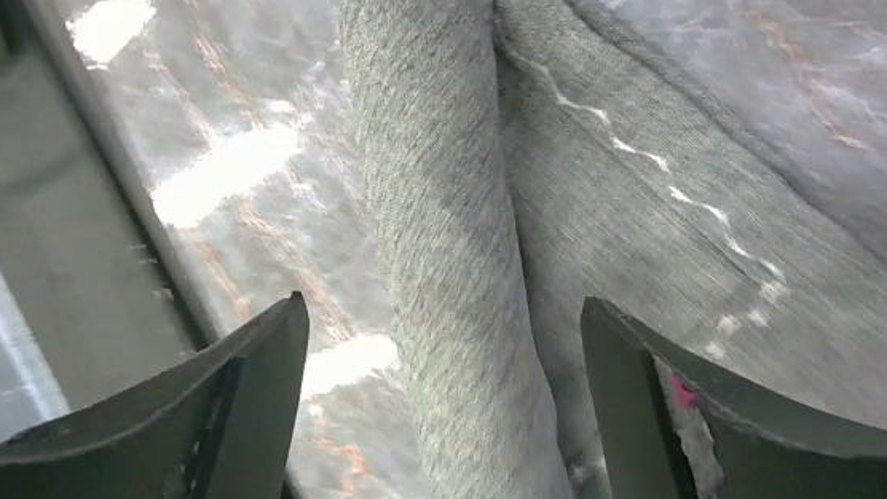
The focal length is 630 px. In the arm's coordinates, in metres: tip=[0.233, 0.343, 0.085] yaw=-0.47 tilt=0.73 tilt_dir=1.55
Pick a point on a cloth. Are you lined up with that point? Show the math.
Cloth: at (547, 168)
Where the gripper would land if it went straight down: (488, 271)
Offset right in the picture ≈ 0.009 m
Offset up in the picture ≈ 0.026 m
Picture right, in the arm's axes = (cos(yaw), sin(yaw)) = (cos(-0.47), sin(-0.47)) = (0.892, -0.453)
Picture up, in the arm's axes = (-sin(yaw), cos(yaw)) = (0.453, 0.892)
Move = offset right · picture right + offset up · picture up = 0.009 · (0.892, -0.453) + 0.026 · (0.453, 0.892) = (0.020, 0.019) m
Target = tip + move = (0.233, 0.343) + (0.020, 0.019) = (0.253, 0.362) m
Length of the move = √(0.020² + 0.019²) = 0.028 m
Lined up (within 0.02 m)? 0.028 ≥ 0.02, so no
